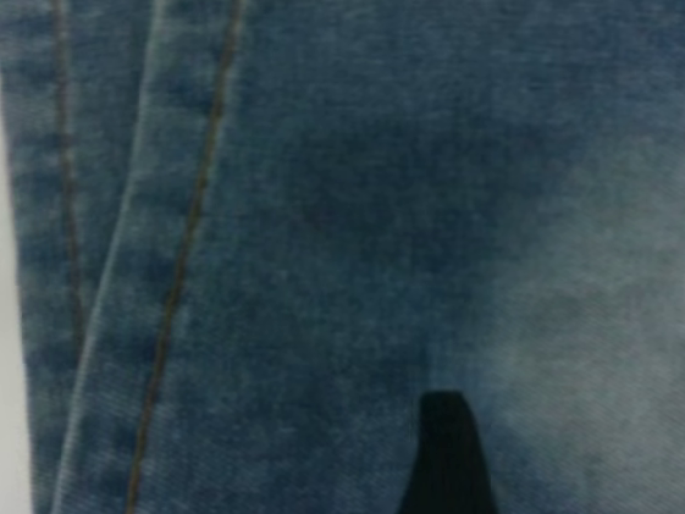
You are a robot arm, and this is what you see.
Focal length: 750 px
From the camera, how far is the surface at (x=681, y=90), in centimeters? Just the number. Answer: 15.2
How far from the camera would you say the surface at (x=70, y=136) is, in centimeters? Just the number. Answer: 15.9
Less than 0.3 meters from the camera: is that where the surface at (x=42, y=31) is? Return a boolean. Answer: true
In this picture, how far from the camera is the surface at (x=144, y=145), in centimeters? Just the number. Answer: 15.4
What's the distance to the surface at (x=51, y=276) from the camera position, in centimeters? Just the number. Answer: 15.5
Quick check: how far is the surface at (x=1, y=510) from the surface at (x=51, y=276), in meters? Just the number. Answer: 0.051
